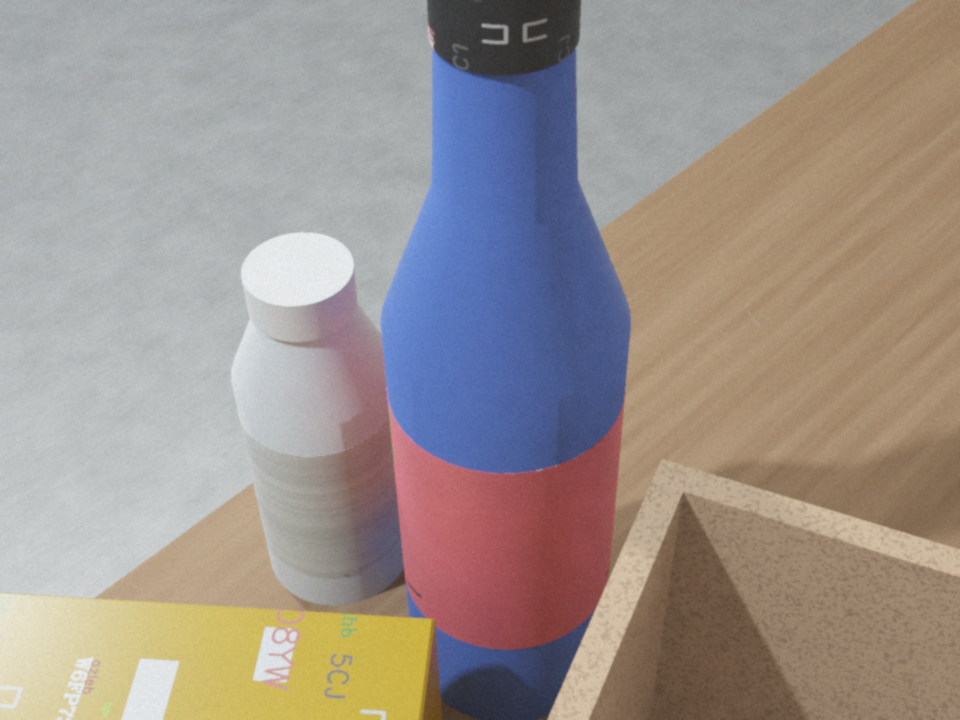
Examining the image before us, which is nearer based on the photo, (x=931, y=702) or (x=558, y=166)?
(x=558, y=166)

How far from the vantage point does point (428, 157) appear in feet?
5.877

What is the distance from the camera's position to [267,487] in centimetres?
38.4

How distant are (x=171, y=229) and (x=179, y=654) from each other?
1.419 metres

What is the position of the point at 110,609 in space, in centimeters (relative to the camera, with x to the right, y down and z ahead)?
(-9.7, 6.5, 33.9)

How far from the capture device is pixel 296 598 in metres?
0.419

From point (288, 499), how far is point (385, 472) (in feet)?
0.097

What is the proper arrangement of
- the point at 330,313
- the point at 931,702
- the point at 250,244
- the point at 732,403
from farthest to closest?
the point at 250,244, the point at 732,403, the point at 330,313, the point at 931,702

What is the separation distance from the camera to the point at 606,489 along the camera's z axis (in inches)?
13.04

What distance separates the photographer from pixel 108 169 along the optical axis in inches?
70.25

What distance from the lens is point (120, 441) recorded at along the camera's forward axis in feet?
4.682

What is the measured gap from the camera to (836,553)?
287 mm

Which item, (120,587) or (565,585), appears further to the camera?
(120,587)

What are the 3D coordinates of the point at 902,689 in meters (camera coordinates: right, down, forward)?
(0.101, 0.079, 0.310)

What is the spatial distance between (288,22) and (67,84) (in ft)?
1.169

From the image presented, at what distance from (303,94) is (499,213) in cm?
169.9

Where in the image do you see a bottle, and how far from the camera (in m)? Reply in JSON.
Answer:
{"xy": [317, 422], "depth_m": 0.357}

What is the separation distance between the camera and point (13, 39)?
2.032 m
